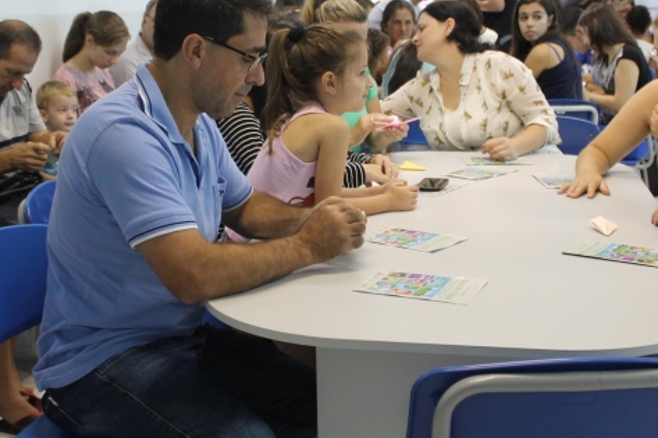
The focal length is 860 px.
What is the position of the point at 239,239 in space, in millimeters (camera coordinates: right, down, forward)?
(-219, 51, 2106)

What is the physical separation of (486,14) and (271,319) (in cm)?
637

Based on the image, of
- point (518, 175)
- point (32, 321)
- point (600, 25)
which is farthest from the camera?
point (600, 25)

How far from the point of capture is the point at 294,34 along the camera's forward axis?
229 cm

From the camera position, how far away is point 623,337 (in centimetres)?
139

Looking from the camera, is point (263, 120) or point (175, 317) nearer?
point (175, 317)

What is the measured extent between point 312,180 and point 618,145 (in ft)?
3.36

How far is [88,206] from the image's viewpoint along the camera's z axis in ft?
5.11

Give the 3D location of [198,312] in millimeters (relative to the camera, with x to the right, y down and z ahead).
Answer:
(-260, 185, 1707)

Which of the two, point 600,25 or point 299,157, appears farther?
point 600,25

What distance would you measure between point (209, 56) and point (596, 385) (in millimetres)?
925

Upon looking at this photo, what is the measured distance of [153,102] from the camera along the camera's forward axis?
161cm

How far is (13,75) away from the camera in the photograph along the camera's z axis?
3.21m

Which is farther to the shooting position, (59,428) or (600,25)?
(600,25)

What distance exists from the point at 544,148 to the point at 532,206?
1.09 metres

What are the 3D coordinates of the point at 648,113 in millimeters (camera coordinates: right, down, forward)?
(961, -319, 2620)

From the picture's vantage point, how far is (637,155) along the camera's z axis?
3.67 metres

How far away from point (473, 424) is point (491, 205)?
3.99ft

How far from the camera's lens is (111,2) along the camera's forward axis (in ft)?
15.5

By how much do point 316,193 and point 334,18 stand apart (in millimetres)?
1241

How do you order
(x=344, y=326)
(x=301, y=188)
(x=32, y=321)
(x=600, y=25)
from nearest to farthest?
1. (x=344, y=326)
2. (x=32, y=321)
3. (x=301, y=188)
4. (x=600, y=25)

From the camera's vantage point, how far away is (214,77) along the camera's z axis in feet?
5.39

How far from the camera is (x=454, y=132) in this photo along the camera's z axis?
3372mm
